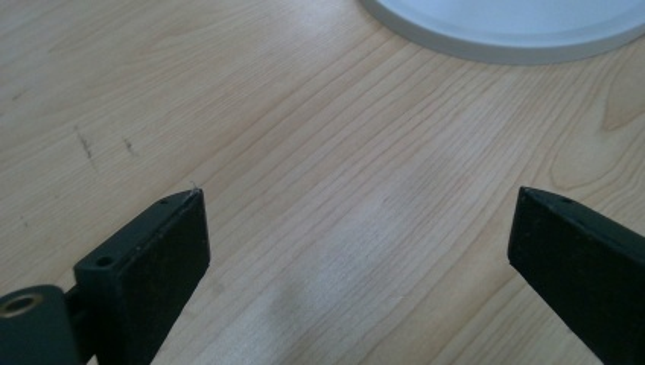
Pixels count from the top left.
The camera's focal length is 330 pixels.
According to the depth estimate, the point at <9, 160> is 192 millimeters from the camera.
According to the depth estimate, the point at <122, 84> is 210 millimeters from the camera.
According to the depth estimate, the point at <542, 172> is 154 millimeters from the camera.
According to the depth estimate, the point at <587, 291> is 70 millimeters from the camera.
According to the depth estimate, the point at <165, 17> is 234 millimeters from the camera.
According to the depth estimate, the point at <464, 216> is 149 millimeters from the camera.
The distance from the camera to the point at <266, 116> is 186 millimeters.
